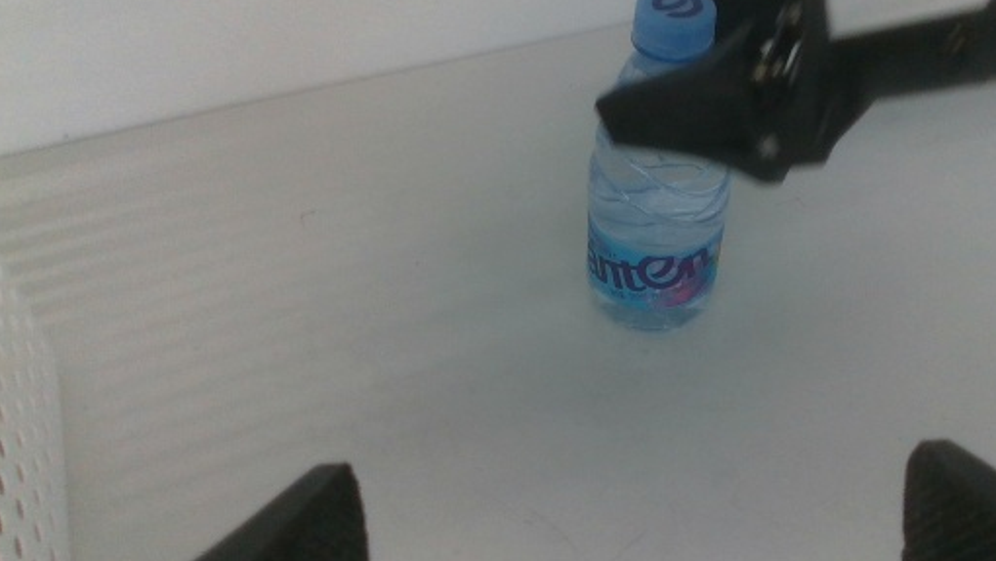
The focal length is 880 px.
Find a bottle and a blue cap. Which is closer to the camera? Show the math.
Bottle: at (657, 188), depth ≈ 37.3 cm
Blue cap: at (674, 22), depth ≈ 33.4 cm
Compare the depths: 33.4 < 37.3
Closer: blue cap
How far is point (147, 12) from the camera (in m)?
0.507
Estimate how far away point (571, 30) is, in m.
0.629
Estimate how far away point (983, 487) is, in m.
0.100
